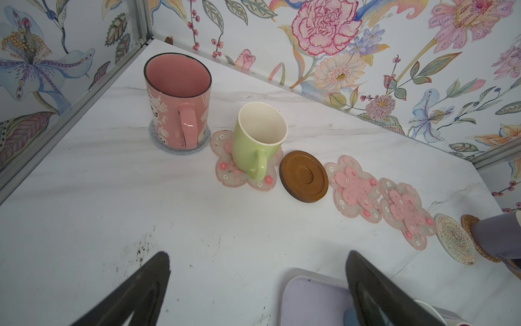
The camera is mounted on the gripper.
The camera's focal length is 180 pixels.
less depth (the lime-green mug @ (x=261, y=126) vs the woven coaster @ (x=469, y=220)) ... The lime-green mug.
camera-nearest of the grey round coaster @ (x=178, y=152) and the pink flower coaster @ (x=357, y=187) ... The grey round coaster.
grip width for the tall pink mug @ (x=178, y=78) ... 8.3cm.
